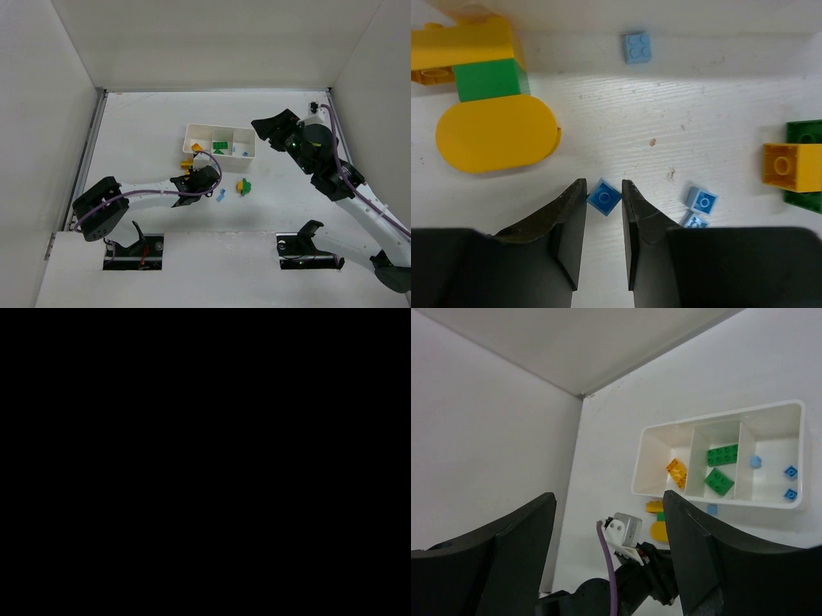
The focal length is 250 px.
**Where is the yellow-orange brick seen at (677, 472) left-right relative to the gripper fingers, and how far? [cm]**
right 12.8

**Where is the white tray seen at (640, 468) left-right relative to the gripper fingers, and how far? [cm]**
right 5.1

